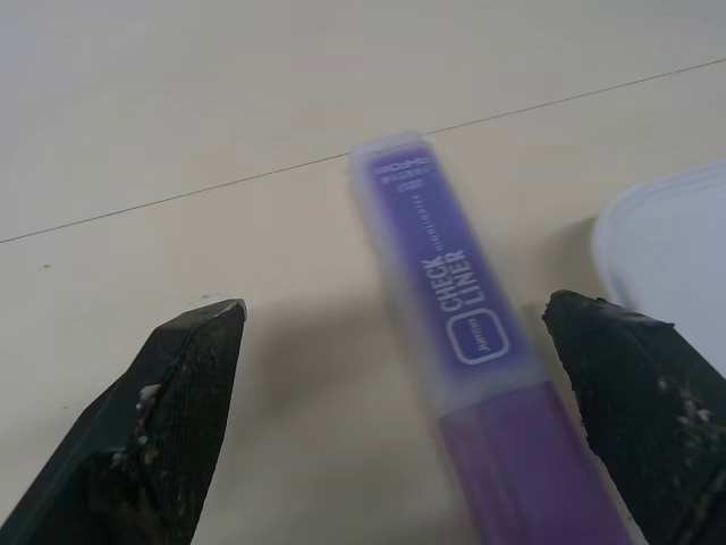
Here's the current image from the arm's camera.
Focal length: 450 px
How far into the scene is pixel 235,345, counting from the camera, in centimetres?
It's roughly 9.5 cm from the lens.
How far does pixel 429,260 lie from the point of view of this shot, in centimetres?
Maybe 12.1 cm.
Distance of the purple marker at 455,329 relative to pixel 349,198, in centimetres?
I get 6.5 cm.
